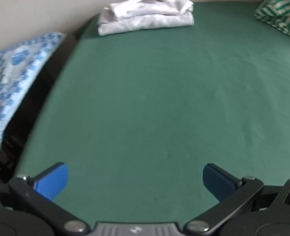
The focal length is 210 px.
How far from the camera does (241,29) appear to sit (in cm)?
45.5

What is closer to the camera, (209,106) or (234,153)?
(234,153)

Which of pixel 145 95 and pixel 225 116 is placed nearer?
pixel 225 116

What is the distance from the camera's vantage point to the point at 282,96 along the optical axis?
12.14 inches

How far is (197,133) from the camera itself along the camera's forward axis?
0.29 meters

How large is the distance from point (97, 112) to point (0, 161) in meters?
0.96

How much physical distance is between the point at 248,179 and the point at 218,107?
0.769 ft

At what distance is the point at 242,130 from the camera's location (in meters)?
0.28

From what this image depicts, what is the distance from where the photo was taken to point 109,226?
0.06 meters

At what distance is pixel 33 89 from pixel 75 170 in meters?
0.47

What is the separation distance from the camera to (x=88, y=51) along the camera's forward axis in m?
0.49

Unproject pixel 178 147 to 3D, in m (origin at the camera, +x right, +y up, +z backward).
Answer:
(0.046, -0.040, -0.285)

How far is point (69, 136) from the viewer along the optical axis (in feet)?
1.07

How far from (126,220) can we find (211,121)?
0.18 m

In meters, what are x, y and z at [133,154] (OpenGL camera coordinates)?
(-0.016, -0.051, -0.289)

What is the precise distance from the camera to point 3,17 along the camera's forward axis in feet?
2.08

